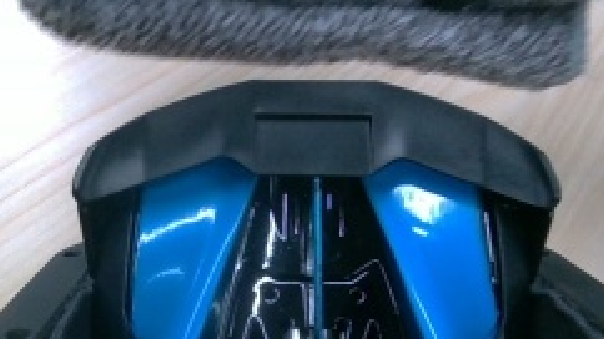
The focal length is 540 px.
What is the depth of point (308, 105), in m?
0.072
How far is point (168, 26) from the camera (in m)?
0.131
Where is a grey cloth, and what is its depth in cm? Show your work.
Pixel: (278, 1)
Opposite edges: (31, 12), (582, 12)
Span in pixels = 582 - 31 = 551 px
Real span ≈ 13.8 cm
Depth = focal length * real span / span in pixels = 540 * 13.8 / 551 = 13.5 cm
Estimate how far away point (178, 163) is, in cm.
7.3
